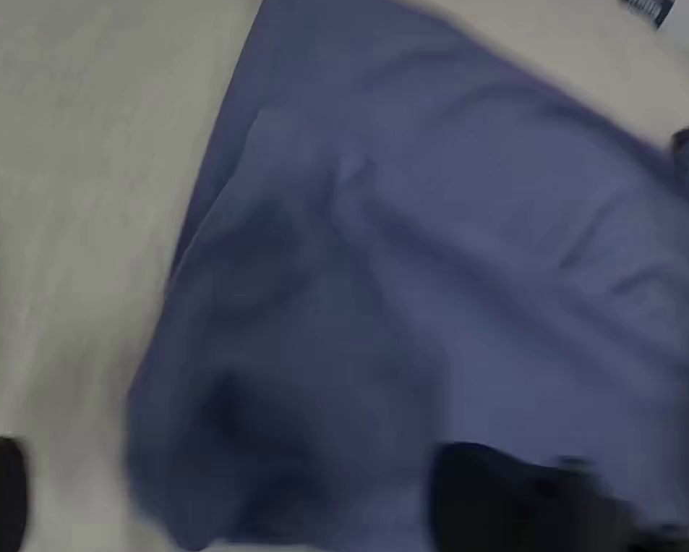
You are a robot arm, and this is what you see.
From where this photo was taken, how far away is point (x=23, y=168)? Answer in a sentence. The depth of point (x=23, y=168) is 140 mm.
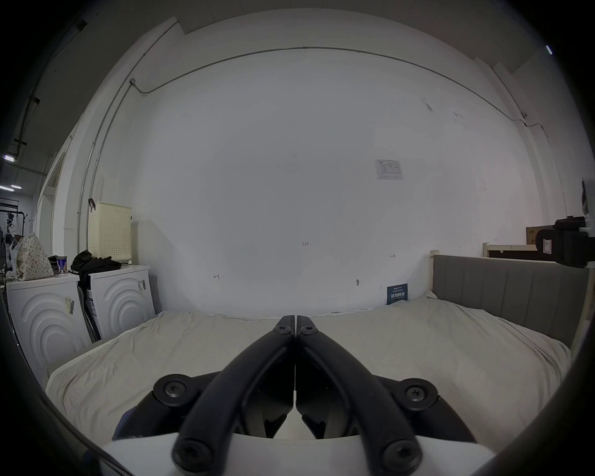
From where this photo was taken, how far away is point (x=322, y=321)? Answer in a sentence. The depth of point (x=322, y=321) is 957 mm.
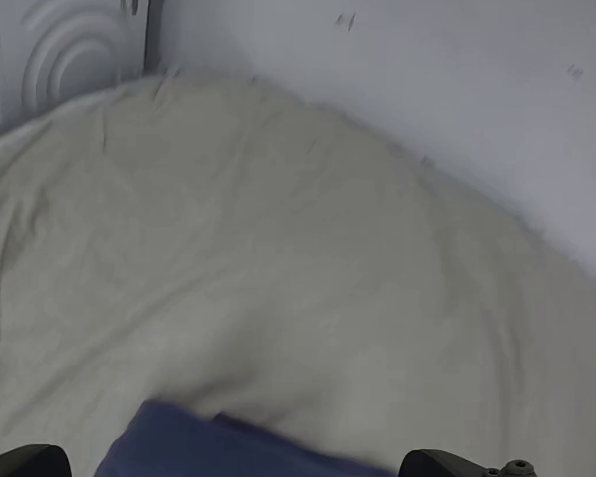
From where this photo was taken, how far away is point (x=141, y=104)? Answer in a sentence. The depth of point (x=141, y=104) is 607 mm.
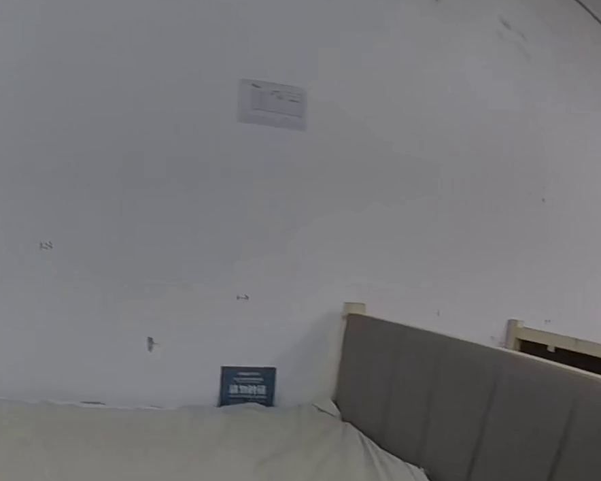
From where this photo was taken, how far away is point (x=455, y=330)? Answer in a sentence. The depth of point (x=455, y=330) is 1419 mm.
